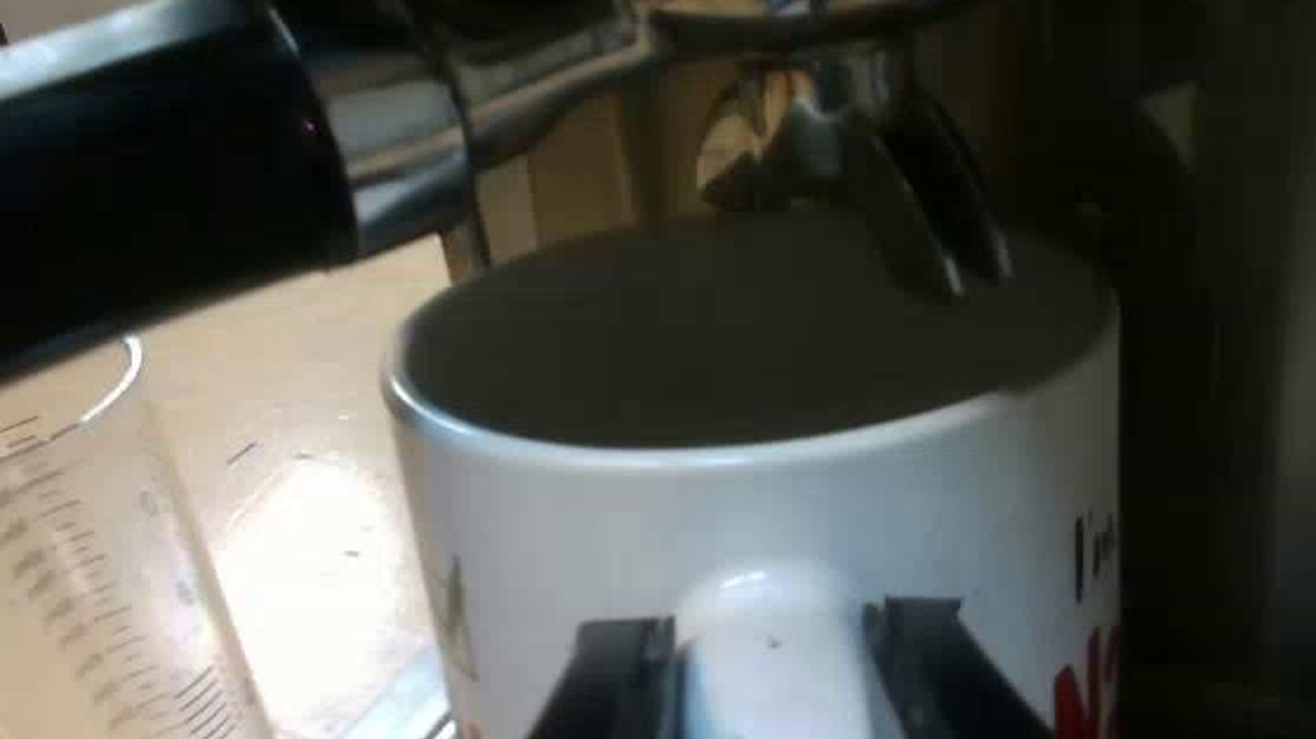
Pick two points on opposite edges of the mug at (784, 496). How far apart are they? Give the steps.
True size ≈ 7.5 cm
Endpoints: (409, 499), (1120, 494)
Size in pixels = √((1120 − 409)² + (499 − 494)²) = 711 px
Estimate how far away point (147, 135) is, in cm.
11.1
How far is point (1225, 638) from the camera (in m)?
0.224
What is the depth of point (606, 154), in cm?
22.4
